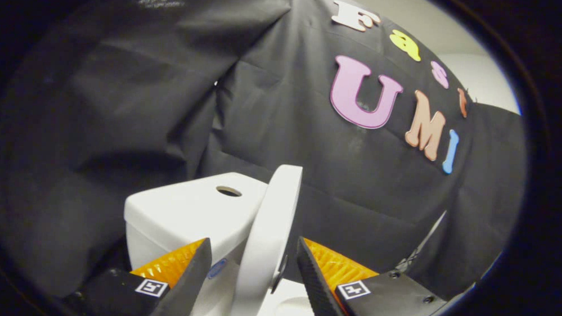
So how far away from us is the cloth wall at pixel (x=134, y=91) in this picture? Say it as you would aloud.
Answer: eight inches
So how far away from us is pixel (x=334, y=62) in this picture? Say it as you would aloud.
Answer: twenty-four inches
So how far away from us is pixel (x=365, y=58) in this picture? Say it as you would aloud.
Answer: twenty-four inches
